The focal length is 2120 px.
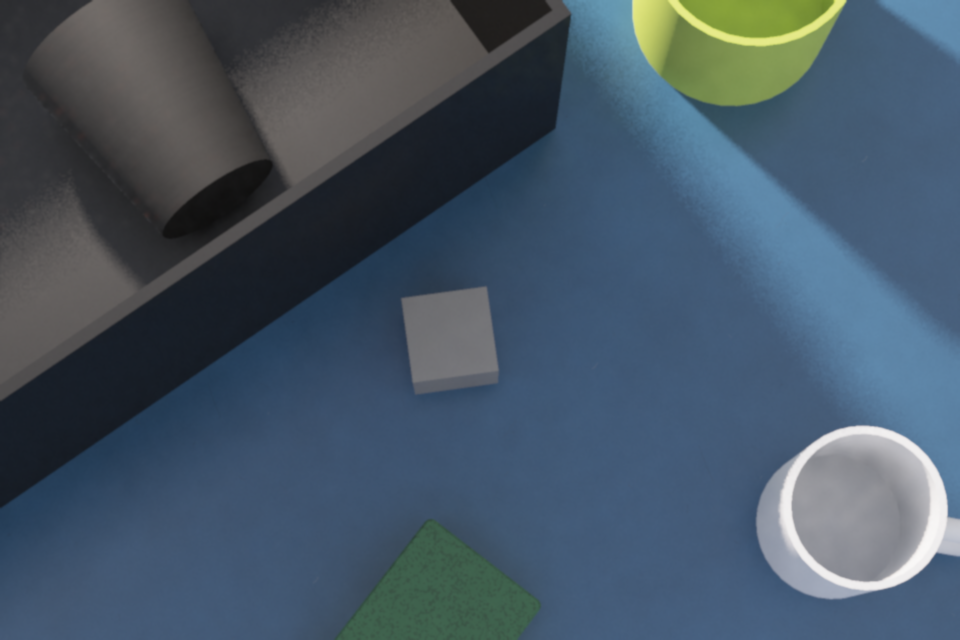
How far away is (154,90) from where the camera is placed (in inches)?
35.61

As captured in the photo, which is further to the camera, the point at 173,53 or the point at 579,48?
the point at 579,48

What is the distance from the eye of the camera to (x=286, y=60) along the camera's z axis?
3.235ft

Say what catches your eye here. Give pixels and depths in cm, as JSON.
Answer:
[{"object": "cube", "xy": [450, 340], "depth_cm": 92.8}]

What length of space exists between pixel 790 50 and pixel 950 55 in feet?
0.386

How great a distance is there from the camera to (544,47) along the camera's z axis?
2.744ft

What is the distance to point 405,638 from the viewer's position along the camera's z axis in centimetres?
91.7

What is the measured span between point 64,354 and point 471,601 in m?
0.226

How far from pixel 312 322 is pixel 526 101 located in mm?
151

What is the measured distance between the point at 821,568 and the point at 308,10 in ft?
1.158

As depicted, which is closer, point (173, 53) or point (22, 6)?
point (173, 53)

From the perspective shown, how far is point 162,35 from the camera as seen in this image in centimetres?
91.2

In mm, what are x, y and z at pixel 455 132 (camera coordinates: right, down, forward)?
(-10, -77, 868)

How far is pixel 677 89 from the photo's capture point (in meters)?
0.986

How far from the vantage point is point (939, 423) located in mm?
960

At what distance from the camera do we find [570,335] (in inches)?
38.07

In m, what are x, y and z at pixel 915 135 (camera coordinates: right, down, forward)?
(0.202, -0.086, 0.983)
